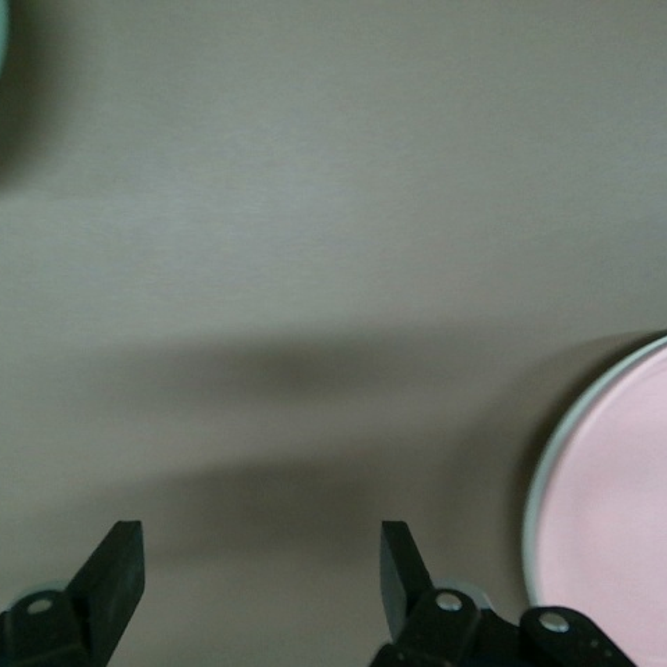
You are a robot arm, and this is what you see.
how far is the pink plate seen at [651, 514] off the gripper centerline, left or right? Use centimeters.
right 18.6 cm
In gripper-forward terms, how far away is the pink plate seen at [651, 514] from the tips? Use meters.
0.097 m
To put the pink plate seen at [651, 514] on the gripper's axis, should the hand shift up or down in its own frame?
down
